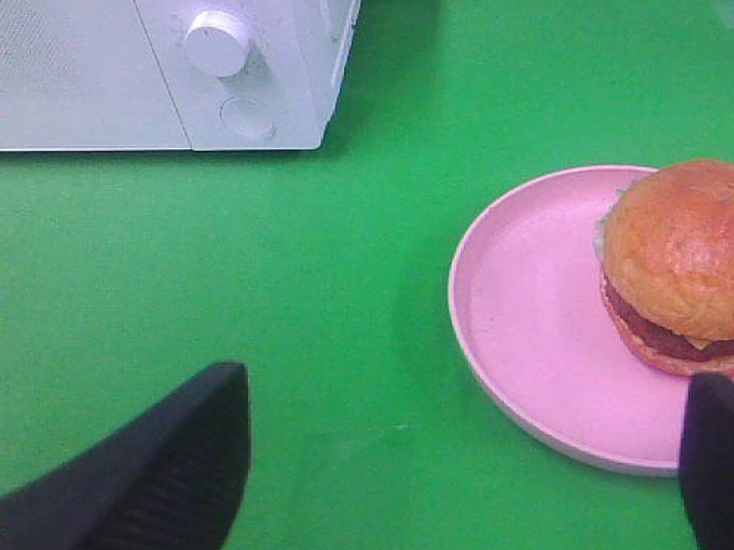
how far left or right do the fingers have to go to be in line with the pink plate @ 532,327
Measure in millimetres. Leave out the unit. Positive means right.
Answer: 40
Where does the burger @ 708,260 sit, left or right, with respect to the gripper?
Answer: right
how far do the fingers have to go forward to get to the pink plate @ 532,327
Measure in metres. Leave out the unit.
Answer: 0.272
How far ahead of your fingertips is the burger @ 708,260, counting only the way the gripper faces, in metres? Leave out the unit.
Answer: 0.203
